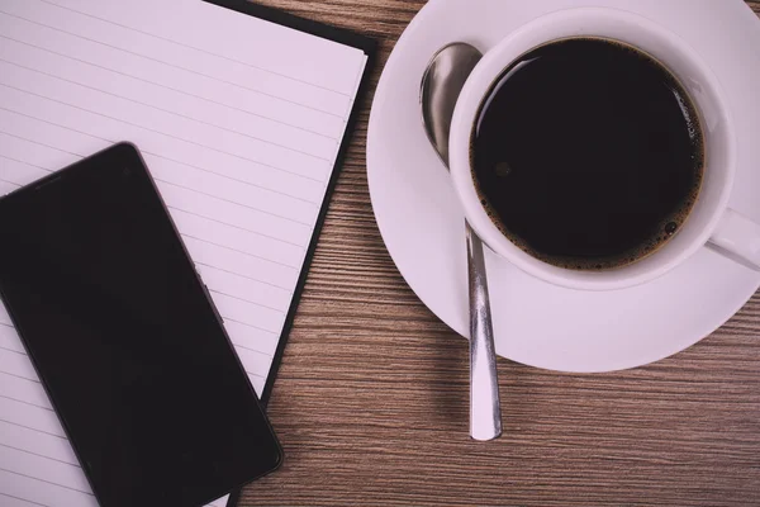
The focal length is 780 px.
<question>what length is the metal spoon located at x=481, y=327
In centimeters, please.</question>
<answer>about 13.2 centimeters</answer>
<question>Distance between the spoon handle located at x=481, y=347 and the metal spoon located at x=481, y=327 please
In centimeters, please.</question>
<answer>about 0.7 centimeters</answer>
<question>What depth would a depth sensor at the camera report for the spoon handle located at x=481, y=347 (centimeters)?</question>
<answer>about 26.0 centimeters</answer>
